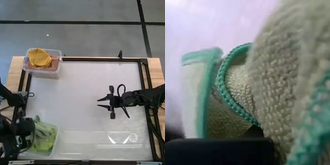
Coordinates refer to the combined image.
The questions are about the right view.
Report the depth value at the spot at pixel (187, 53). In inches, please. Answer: Its depth is about 12.9 in.
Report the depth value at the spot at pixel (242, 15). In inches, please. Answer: Its depth is about 12.3 in.
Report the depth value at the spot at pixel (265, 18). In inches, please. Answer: Its depth is about 11.9 in.
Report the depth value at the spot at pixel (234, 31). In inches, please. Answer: Its depth is about 12.3 in.
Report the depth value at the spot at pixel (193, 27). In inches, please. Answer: Its depth is about 12.9 in.
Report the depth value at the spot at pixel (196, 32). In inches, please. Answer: Its depth is about 12.9 in.
